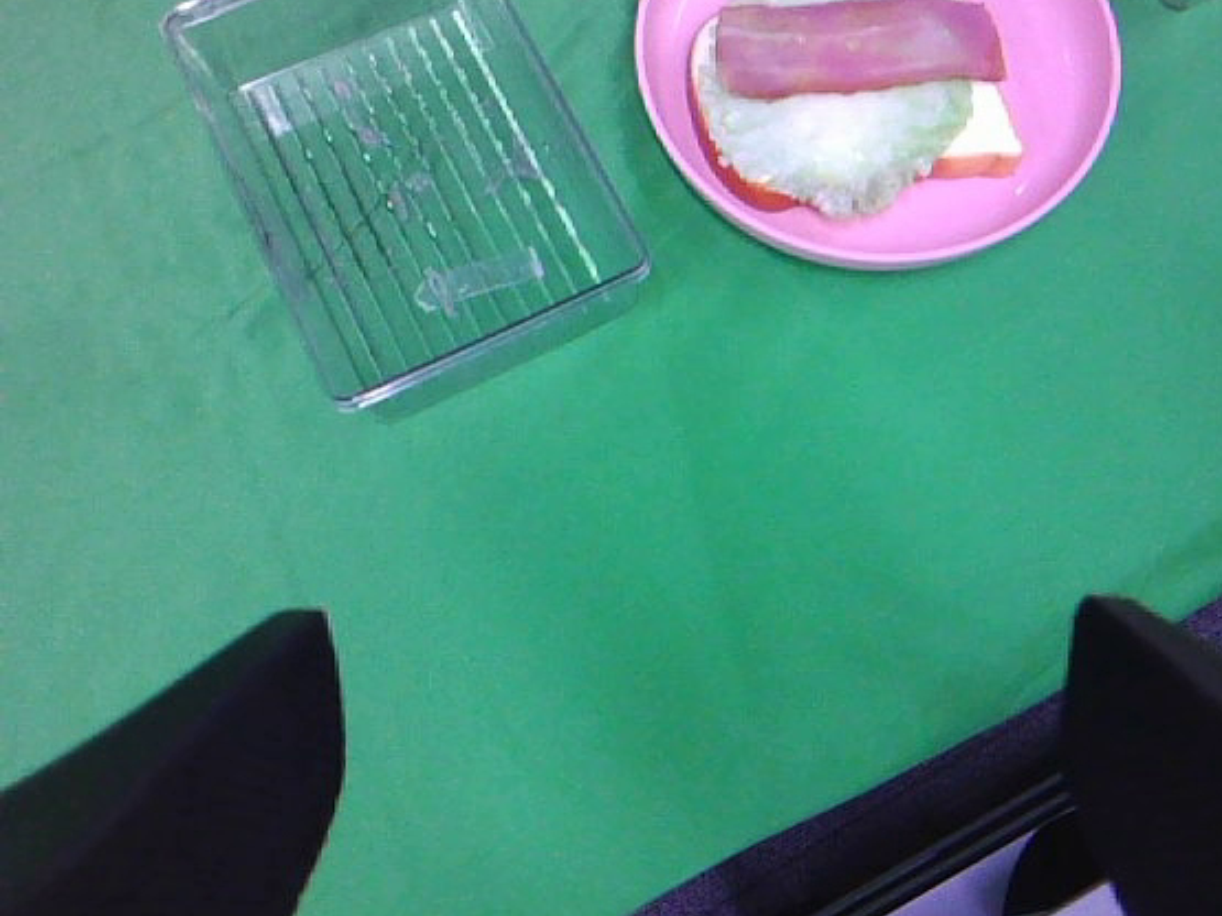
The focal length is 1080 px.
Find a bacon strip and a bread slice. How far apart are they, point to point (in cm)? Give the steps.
Bacon strip: pixel (897, 40), depth ≈ 47.2 cm
Bread slice: pixel (985, 150), depth ≈ 46.8 cm
Difference across the image ≈ 6.1 cm
Depth difference = 47.2 − 46.8 = 0.4 cm
Total distance = √(difference across the image² + depth difference²) = √(6.1² + 0.4²) = 6.1 cm
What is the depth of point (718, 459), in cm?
44.9
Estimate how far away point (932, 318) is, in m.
0.470
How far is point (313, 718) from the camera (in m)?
0.111
